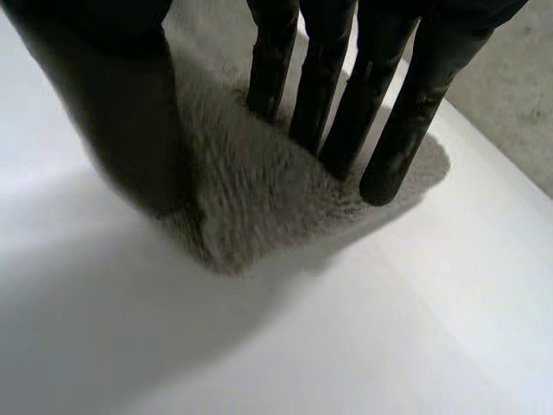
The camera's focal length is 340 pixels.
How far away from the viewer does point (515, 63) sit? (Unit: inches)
22.2 in.
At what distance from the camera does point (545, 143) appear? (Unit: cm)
55.9 cm.
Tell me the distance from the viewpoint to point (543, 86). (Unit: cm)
54.6 cm.
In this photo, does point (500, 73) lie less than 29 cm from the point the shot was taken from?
No.
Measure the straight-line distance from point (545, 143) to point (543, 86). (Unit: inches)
3.7 in.
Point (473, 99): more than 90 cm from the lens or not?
No.
